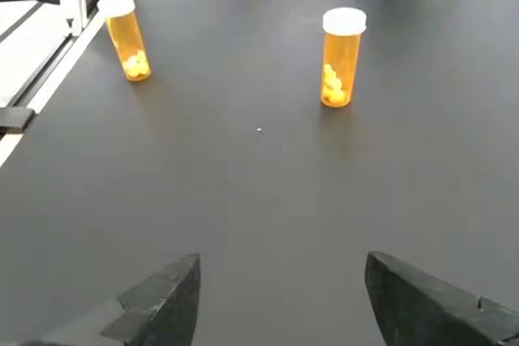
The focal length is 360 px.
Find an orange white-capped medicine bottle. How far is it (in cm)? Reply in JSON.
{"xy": [343, 18], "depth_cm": 23.1}
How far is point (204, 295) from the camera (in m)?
0.18
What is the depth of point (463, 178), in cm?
21.7
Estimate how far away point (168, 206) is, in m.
0.22
